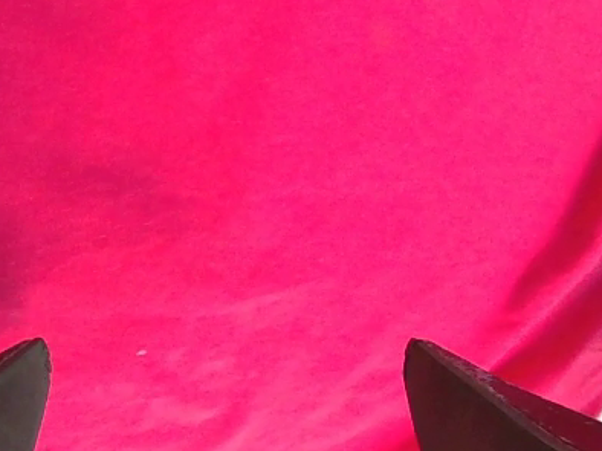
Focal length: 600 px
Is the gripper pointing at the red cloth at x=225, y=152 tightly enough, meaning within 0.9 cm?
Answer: No
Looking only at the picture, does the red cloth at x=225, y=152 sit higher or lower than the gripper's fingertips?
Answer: Higher
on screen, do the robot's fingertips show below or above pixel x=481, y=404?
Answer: Above
